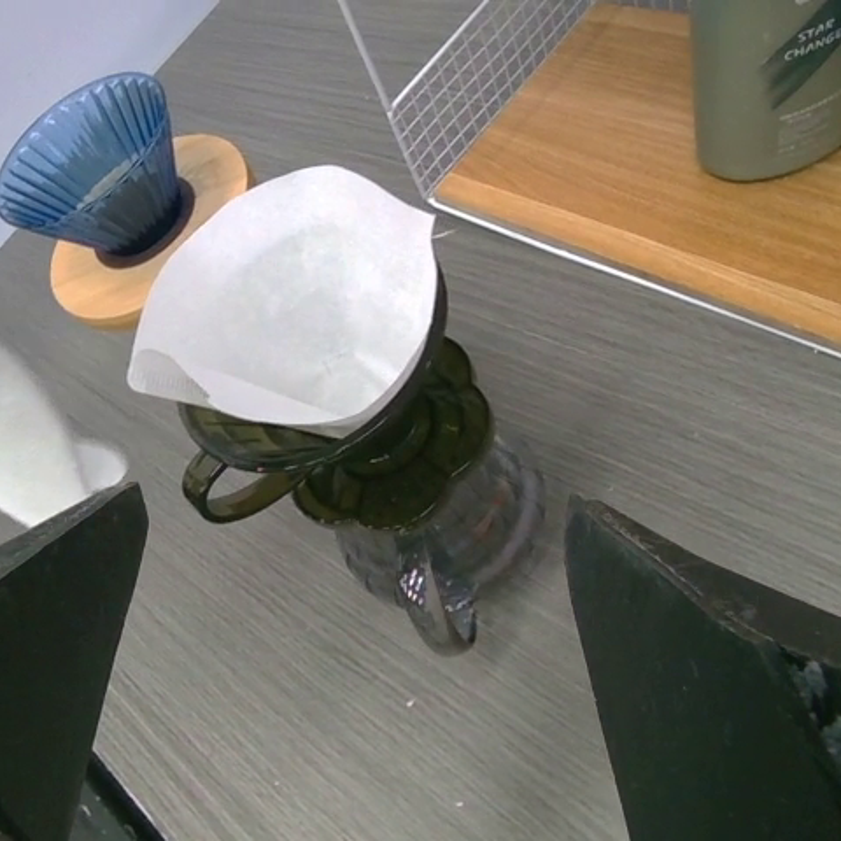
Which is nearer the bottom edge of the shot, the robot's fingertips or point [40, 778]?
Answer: point [40, 778]
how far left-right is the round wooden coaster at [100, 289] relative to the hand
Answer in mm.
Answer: left by 128 mm
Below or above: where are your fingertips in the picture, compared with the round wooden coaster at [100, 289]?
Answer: below
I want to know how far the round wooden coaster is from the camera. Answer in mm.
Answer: 372 mm
